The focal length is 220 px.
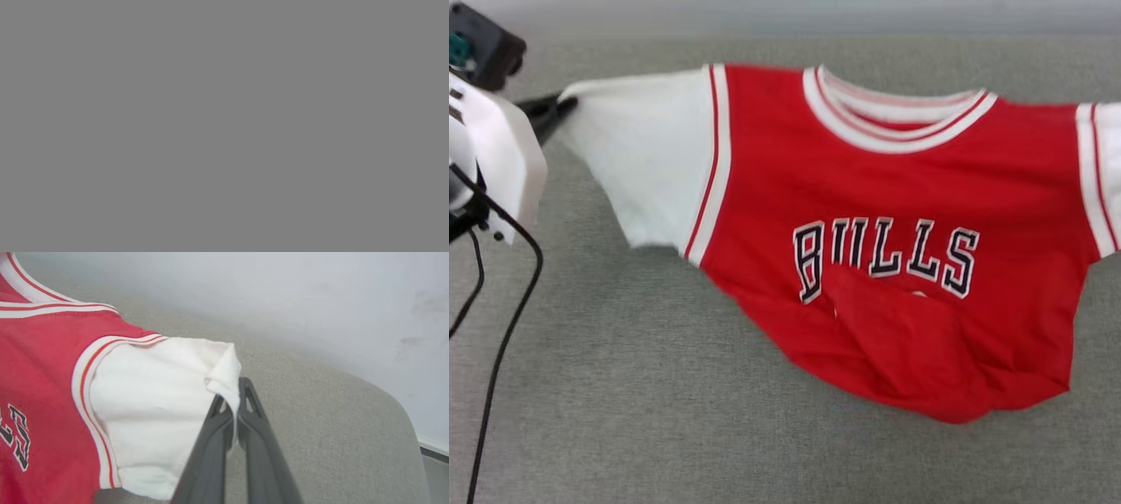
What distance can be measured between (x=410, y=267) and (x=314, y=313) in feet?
0.571

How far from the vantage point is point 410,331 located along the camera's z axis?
1.352 feet

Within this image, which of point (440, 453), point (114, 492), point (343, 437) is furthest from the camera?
point (440, 453)

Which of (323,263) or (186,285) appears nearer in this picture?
(323,263)

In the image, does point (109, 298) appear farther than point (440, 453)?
No

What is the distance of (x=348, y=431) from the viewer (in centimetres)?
30.5

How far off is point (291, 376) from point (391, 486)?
0.194 meters

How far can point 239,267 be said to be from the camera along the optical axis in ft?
1.430

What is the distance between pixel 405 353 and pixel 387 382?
0.323 feet

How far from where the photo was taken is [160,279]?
523 mm

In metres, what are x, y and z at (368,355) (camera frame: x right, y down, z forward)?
(0.328, -0.052, 0.485)

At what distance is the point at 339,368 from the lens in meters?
0.538

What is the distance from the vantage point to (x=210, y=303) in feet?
1.725

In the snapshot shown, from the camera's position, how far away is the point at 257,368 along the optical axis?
1.131 feet

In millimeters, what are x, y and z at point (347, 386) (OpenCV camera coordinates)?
(208, 14, 362)

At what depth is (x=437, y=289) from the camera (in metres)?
0.342

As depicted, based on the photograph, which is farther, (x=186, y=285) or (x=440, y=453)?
(x=440, y=453)

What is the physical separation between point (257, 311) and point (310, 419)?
29.1cm

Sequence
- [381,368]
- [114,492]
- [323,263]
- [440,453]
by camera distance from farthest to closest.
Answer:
[440,453]
[381,368]
[323,263]
[114,492]

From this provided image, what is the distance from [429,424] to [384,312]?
410 mm

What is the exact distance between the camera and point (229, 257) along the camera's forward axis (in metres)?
0.429

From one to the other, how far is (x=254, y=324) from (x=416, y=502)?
0.429m

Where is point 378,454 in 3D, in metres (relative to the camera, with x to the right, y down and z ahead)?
(0.213, 0.106, 0.293)
